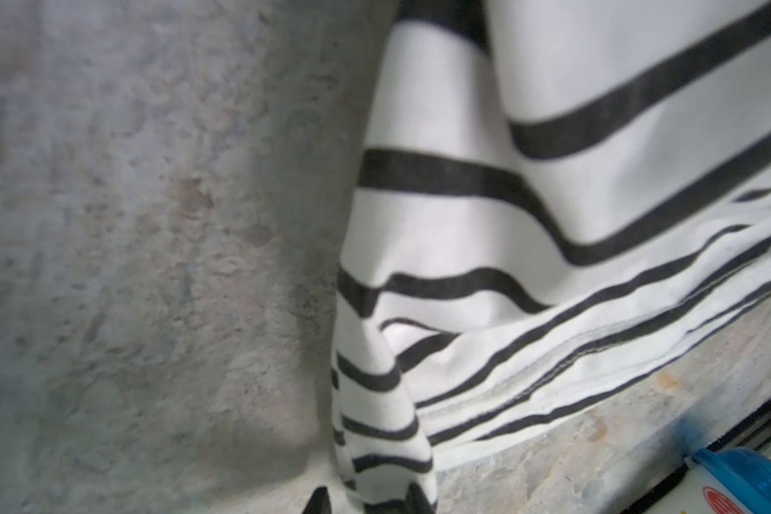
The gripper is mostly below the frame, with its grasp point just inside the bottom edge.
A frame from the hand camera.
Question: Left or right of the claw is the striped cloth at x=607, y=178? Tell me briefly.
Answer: Right!

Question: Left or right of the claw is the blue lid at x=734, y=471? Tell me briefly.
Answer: Right!

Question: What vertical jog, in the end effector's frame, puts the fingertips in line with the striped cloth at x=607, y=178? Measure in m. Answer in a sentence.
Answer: Jog 0.081 m up.

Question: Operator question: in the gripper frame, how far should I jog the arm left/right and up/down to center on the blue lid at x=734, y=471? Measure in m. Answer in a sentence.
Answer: Move 0.193 m right and 0.063 m down.

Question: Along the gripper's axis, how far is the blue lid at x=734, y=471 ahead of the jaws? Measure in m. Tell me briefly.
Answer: Approx. 0.059 m.

